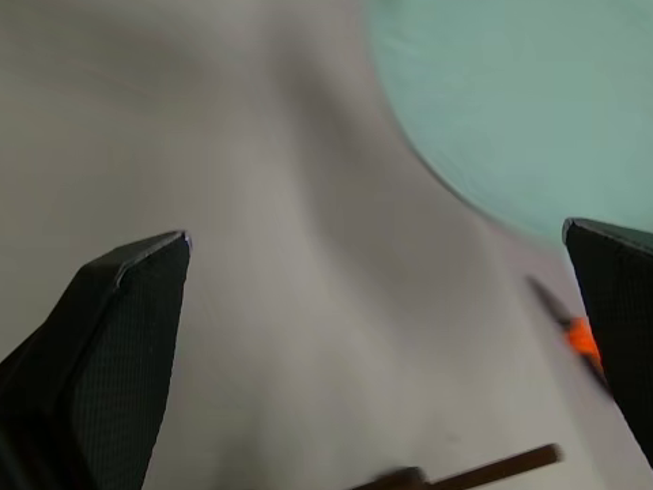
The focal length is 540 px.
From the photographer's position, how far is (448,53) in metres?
0.25

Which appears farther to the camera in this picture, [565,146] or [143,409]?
[565,146]

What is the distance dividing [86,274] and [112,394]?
0.056 feet

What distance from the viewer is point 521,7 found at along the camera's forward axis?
253mm

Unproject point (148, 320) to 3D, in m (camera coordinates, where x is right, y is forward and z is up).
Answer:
(-0.026, 0.080, -0.011)

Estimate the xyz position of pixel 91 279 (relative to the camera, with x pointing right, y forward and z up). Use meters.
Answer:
(-0.032, 0.072, -0.005)

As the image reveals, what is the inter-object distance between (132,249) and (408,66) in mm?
193

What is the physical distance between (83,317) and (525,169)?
0.21 metres

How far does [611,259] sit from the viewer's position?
0.277 feet

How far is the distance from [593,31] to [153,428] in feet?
0.87

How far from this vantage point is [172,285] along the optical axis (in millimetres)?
92

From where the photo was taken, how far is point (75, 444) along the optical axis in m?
0.06

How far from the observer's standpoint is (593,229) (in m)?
0.09

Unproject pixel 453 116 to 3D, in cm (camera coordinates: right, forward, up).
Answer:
(5.7, 23.9, 5.8)

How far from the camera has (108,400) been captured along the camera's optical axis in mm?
66

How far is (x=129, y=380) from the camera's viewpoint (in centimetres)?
7.2

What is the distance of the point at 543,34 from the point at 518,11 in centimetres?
1.6

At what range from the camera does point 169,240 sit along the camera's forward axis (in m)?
0.09

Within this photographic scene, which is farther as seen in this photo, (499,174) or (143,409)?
(499,174)

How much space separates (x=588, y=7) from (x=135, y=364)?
27.1 cm
